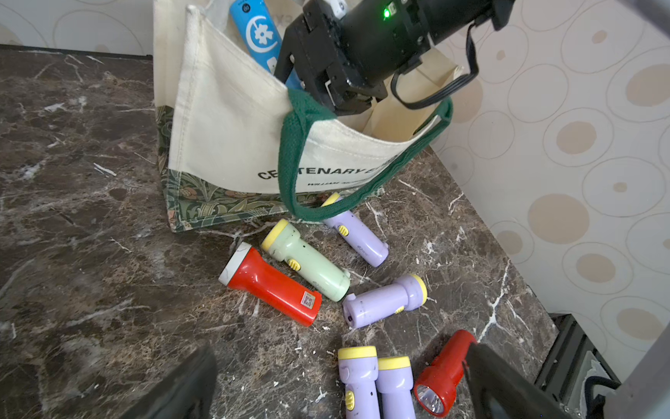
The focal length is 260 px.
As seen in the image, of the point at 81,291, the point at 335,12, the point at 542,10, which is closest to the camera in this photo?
the point at 335,12

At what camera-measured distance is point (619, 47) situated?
0.425 meters

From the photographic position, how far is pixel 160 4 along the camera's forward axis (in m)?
0.211

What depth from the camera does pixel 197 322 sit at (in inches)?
10.81

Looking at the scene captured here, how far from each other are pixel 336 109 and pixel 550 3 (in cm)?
55.5

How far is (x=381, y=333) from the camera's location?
35.5 centimetres

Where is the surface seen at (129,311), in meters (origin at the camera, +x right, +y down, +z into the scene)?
(-0.201, 0.094, 0.256)

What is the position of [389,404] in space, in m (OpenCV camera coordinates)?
(0.062, 0.207, 0.287)

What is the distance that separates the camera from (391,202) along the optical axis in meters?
0.491

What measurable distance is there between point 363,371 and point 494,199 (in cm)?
54.4

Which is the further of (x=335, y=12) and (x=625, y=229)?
(x=625, y=229)

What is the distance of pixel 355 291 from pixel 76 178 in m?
0.355

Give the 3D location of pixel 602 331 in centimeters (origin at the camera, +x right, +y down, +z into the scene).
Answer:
(55.8, 23.7, 51.9)

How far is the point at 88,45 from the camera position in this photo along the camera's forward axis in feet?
1.311

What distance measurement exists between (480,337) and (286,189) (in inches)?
16.14

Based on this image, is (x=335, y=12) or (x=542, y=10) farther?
(x=542, y=10)

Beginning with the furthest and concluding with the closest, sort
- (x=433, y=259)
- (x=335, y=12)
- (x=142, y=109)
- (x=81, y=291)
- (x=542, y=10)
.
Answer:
1. (x=542, y=10)
2. (x=433, y=259)
3. (x=142, y=109)
4. (x=81, y=291)
5. (x=335, y=12)

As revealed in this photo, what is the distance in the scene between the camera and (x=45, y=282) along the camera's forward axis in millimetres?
242

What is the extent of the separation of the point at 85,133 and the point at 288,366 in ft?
1.173

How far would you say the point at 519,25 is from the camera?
52.4cm

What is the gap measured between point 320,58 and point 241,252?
0.638ft

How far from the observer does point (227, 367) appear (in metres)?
0.266
